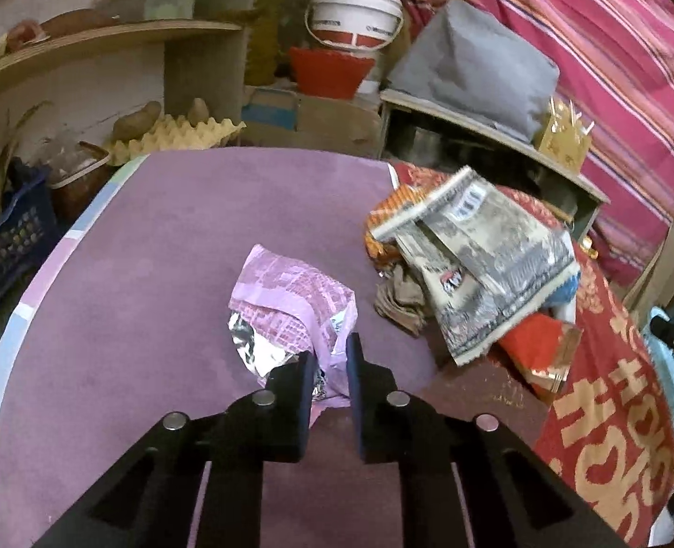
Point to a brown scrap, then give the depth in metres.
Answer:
(401,302), 0.179 metres

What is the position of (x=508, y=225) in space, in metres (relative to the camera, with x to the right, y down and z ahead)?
(0.103, -0.029, 0.150)

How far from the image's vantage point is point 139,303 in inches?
6.57

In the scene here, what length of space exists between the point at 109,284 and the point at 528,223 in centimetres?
28.9

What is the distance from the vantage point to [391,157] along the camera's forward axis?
0.81m

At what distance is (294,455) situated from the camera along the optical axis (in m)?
0.06

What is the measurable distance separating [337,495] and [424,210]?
184 millimetres

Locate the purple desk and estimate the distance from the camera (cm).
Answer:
(142, 302), 16.7 cm

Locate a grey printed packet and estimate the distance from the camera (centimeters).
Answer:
(495, 255), 14.8 centimeters

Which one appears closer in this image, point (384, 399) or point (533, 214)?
point (384, 399)

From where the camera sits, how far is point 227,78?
0.55 metres

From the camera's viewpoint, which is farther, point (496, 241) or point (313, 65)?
point (313, 65)

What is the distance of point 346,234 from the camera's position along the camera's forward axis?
0.849 ft

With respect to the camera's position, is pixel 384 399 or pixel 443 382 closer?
pixel 384 399

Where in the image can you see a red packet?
[537, 349]

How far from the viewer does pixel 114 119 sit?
468 mm

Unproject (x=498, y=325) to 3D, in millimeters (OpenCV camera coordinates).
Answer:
(85, 27, 133)

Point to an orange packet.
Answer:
[381, 250]

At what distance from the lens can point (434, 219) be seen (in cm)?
18.7

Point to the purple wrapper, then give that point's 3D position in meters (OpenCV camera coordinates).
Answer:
[293,297], at (-0.019, 0.011, 0.128)

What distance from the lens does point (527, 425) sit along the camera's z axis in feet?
0.46

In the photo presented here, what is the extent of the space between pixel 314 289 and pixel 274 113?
642 millimetres

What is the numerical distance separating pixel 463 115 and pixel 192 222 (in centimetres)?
78.5
